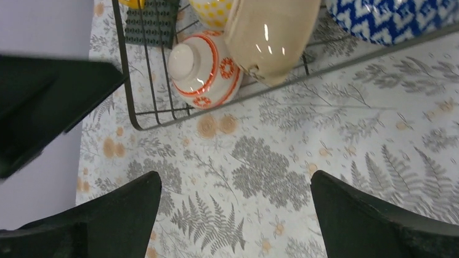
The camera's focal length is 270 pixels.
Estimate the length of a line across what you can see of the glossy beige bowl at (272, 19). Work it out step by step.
True size ≈ 7.6 cm
Opposite edges: (228, 18), (306, 42)
Apparent size = √((306 - 228)² + (42 - 18)²) = 82 px
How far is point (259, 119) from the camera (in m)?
0.37
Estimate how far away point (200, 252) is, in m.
0.45
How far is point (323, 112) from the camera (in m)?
0.33
